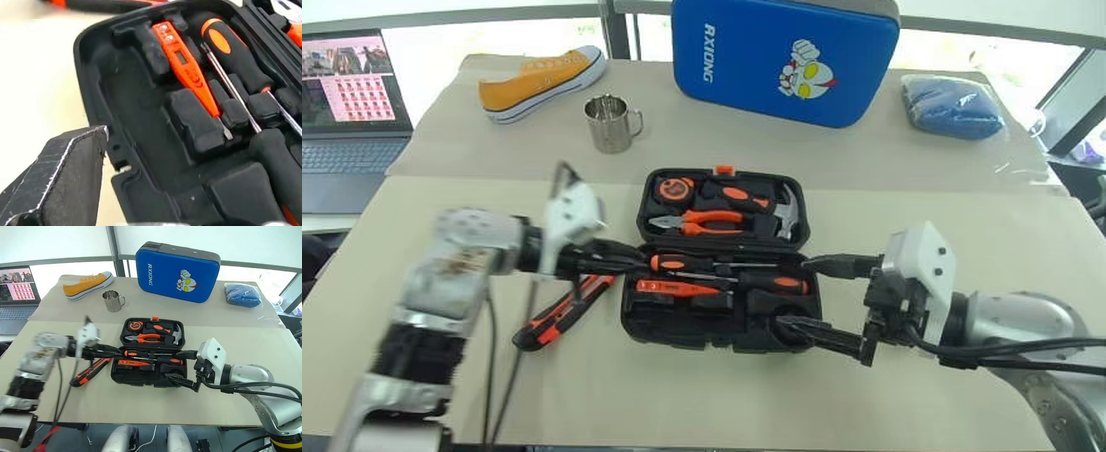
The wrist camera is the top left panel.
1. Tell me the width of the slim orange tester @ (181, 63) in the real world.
Looks like 19 millimetres.
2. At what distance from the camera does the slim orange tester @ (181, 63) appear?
About 254 millimetres.
